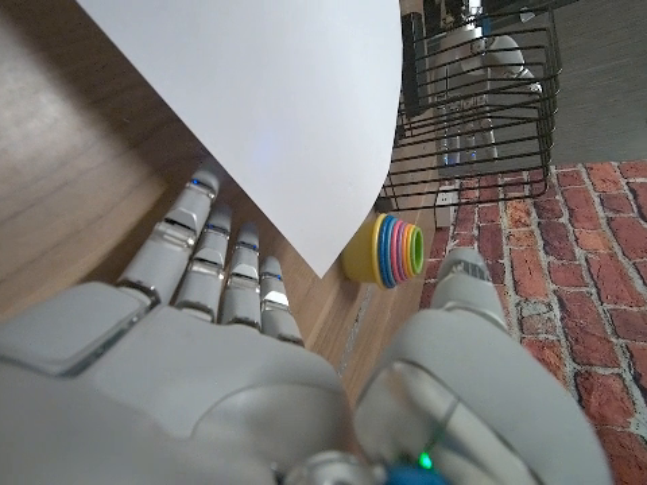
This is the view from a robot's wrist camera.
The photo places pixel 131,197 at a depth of 14.4 cm.
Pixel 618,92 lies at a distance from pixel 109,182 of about 228.6 cm.
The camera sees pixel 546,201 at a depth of 99.2 cm.
